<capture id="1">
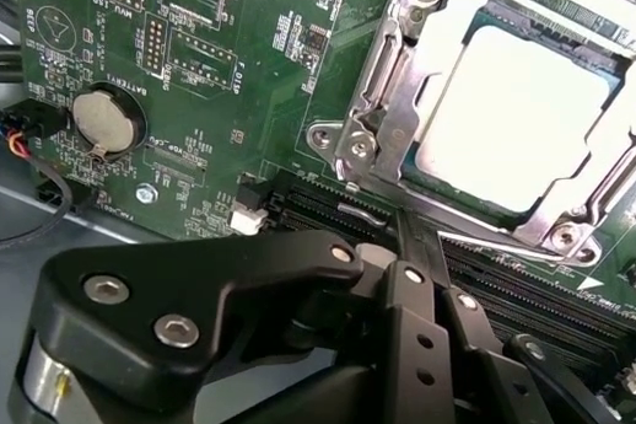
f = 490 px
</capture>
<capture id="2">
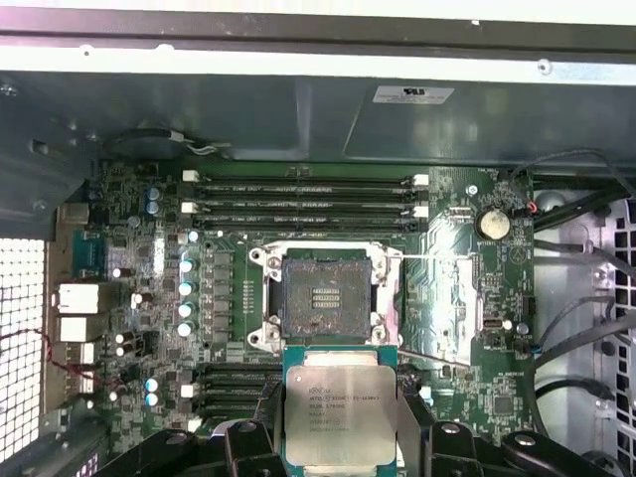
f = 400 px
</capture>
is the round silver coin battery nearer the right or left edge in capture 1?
Left.
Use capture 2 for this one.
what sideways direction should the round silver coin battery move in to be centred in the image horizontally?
Left.
